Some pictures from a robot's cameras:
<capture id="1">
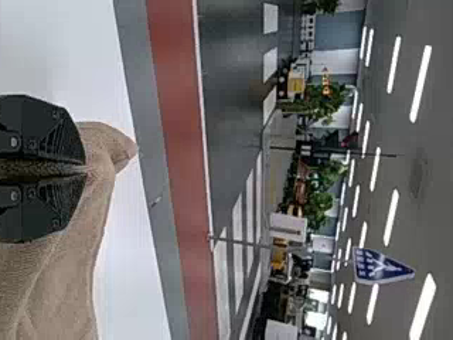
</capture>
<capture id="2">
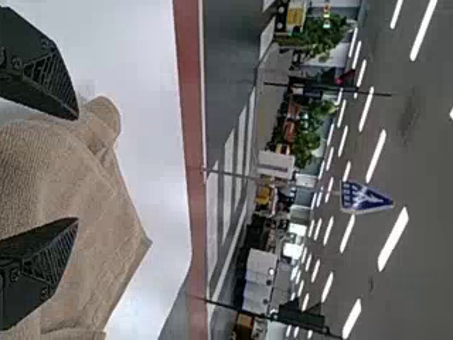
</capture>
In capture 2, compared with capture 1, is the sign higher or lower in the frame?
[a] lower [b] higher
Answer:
[b] higher
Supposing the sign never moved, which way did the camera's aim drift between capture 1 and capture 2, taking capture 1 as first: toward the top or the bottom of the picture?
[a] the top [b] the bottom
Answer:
[b] the bottom
